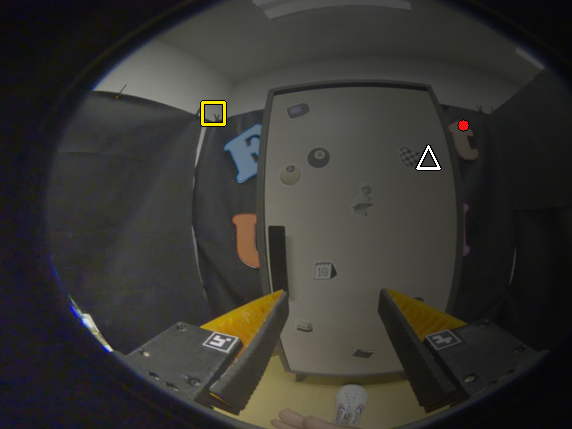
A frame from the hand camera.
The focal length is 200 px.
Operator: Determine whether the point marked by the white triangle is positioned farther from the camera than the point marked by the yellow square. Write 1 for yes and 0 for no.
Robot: 0
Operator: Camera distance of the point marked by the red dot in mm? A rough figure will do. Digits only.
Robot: 647
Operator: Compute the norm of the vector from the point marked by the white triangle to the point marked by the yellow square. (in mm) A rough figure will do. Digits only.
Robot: 2311
